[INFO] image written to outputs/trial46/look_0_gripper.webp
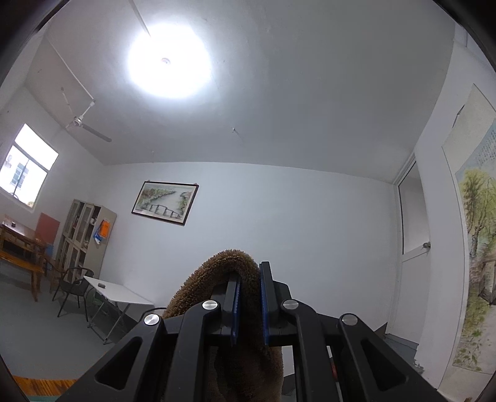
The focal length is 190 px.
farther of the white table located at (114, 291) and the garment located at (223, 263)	The white table.
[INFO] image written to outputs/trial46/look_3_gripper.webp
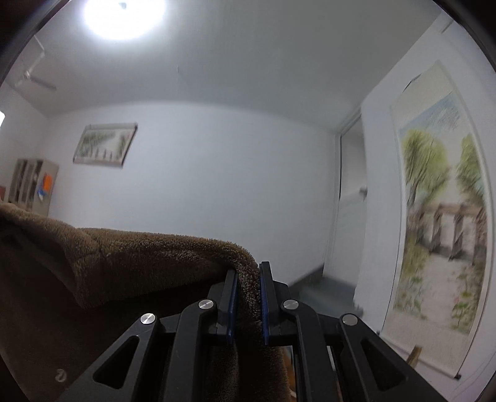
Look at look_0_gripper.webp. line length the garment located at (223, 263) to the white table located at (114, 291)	2.6 metres.
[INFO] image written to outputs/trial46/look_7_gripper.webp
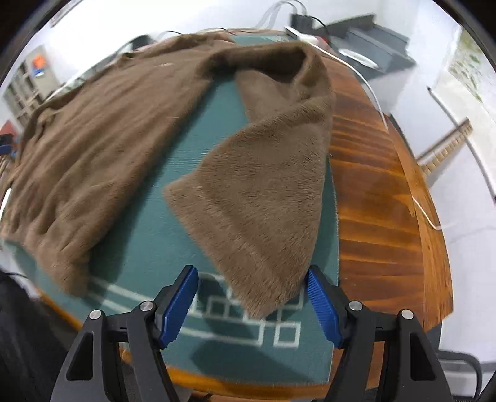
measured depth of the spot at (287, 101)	0.2 metres.
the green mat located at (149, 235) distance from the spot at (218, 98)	0.2 metres.
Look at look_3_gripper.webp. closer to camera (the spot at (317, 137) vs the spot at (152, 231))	The spot at (152, 231).
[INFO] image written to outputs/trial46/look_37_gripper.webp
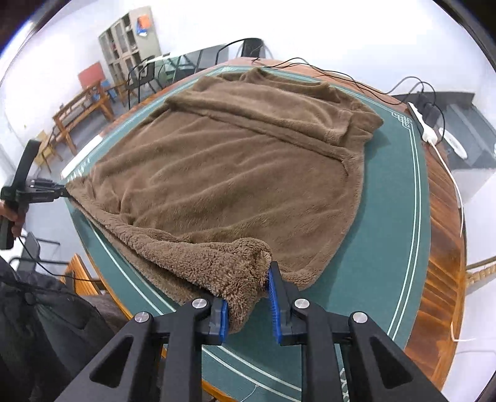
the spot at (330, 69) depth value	1.4 metres.
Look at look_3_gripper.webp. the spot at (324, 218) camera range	2.3 metres.
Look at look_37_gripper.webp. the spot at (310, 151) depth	0.3 metres.
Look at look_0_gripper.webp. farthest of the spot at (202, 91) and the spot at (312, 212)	The spot at (312, 212).
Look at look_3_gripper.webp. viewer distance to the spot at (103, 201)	1.9 metres.
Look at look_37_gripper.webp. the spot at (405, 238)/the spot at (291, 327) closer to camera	The spot at (291, 327).
